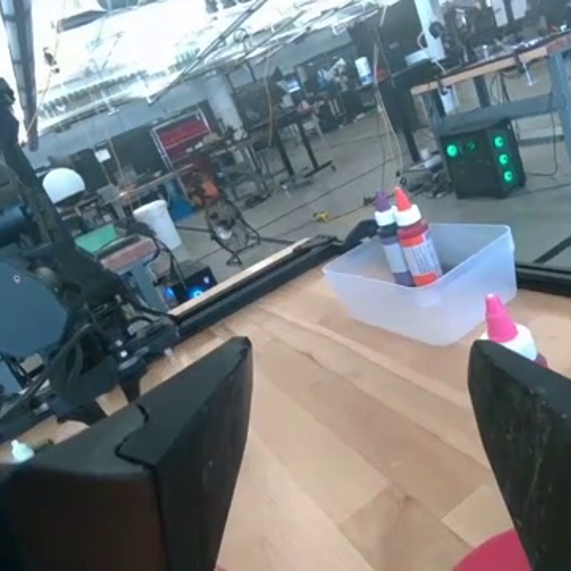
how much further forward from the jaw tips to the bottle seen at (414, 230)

38.7 centimeters.

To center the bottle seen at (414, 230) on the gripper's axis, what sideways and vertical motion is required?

Right by 8.7 centimeters, then down by 7.2 centimeters.

